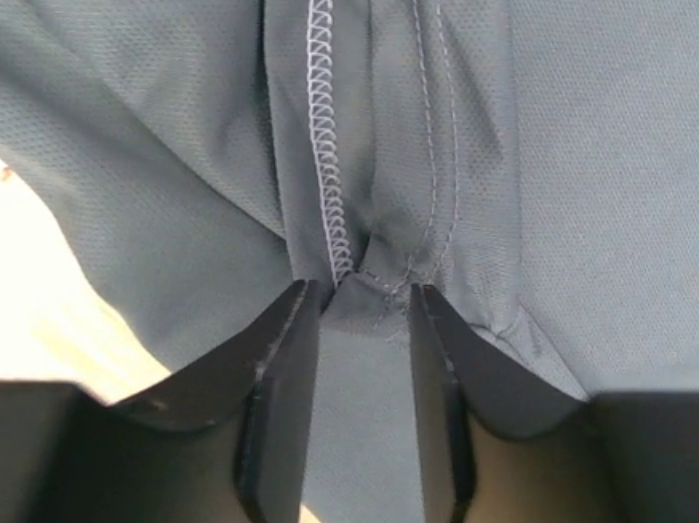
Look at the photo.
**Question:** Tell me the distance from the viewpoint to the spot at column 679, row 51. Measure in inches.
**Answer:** 7.1in

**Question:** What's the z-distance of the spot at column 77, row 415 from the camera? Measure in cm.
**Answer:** 3.9cm

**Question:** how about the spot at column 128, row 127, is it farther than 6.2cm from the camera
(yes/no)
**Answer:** Yes

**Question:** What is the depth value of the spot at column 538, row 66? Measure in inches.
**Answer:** 6.7in

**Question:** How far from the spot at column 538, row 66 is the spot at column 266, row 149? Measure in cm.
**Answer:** 8.0cm

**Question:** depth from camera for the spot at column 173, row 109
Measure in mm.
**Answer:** 140mm

